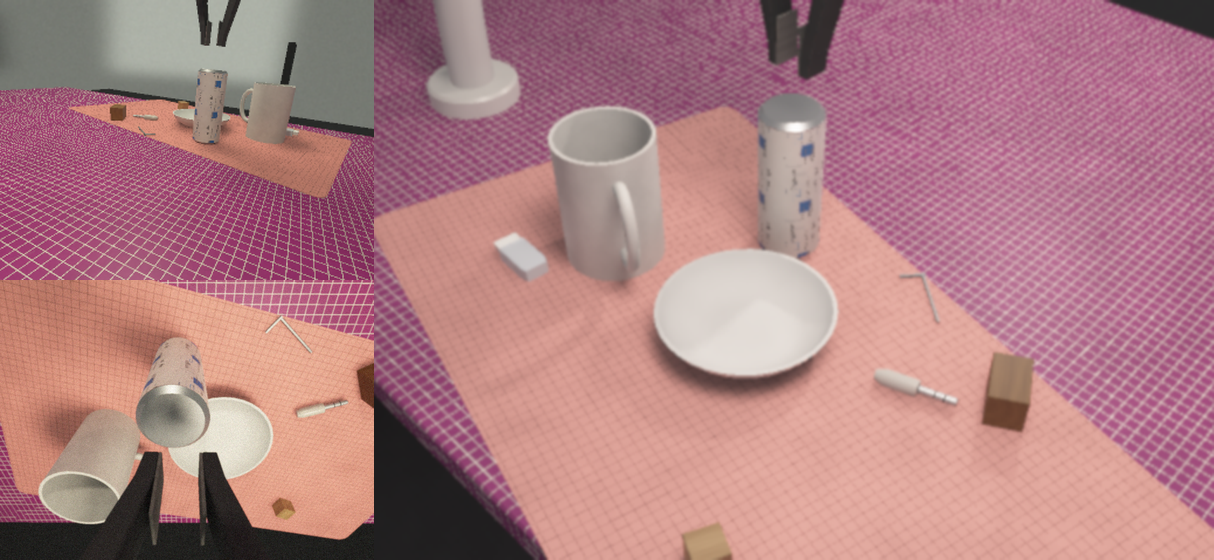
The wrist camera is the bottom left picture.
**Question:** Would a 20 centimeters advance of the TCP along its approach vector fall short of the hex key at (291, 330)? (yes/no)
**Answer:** No

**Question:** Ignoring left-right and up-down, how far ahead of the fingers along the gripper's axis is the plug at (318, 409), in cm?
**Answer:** 16.4 centimeters in the pointing direction.

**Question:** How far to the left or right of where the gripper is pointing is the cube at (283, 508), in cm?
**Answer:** From here, 16.5 centimeters to the right.

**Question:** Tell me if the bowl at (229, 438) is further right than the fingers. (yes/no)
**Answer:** Yes

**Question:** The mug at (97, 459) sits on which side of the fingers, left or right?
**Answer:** Confirmed: left.

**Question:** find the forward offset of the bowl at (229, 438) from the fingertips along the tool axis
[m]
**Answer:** Approx. 0.172 meters.

